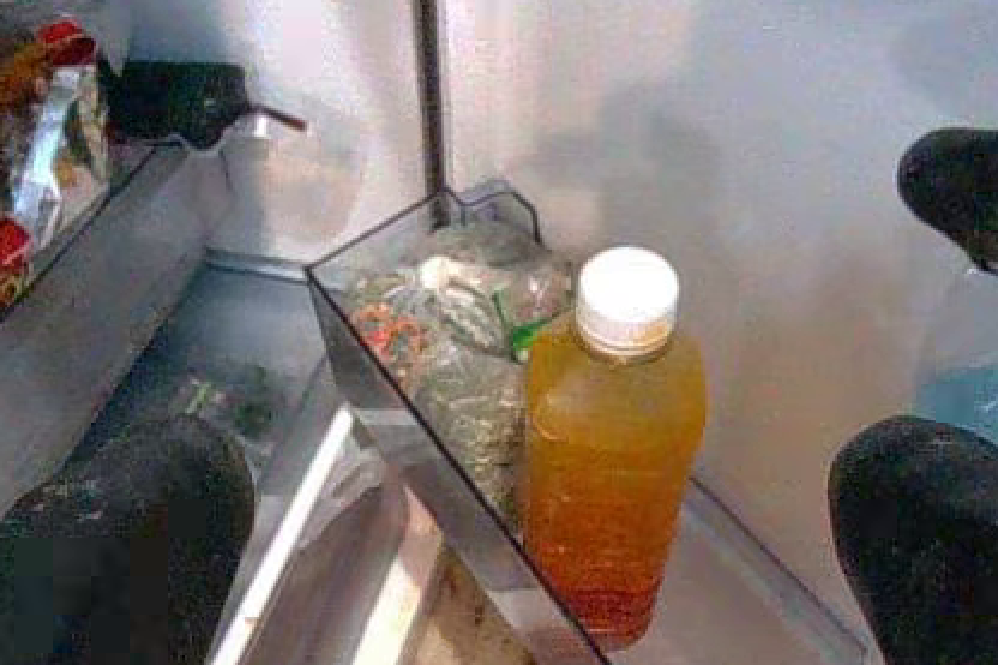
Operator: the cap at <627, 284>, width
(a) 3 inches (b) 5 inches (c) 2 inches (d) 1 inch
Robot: d
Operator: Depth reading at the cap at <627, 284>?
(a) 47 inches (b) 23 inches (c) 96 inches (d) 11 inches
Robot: d
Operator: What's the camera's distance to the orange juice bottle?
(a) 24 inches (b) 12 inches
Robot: b
